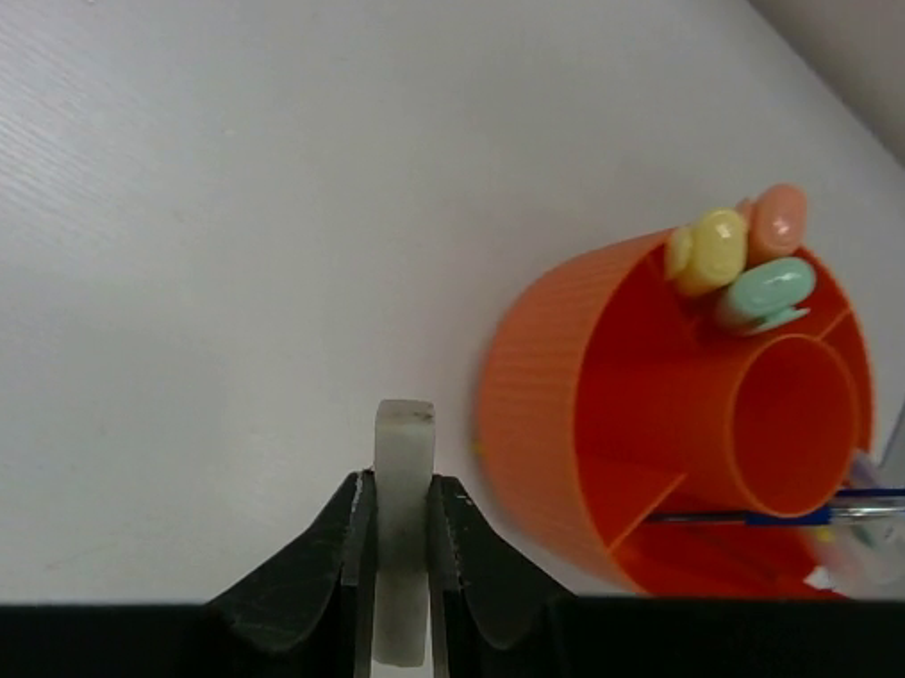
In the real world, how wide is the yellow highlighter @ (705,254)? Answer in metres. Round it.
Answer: Looks like 0.03 m.
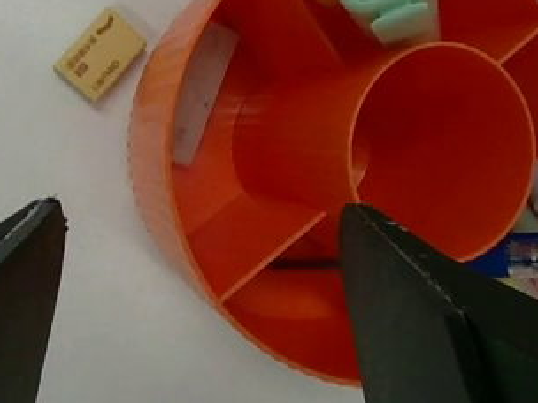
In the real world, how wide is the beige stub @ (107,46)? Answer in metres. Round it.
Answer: Looks like 0.02 m.
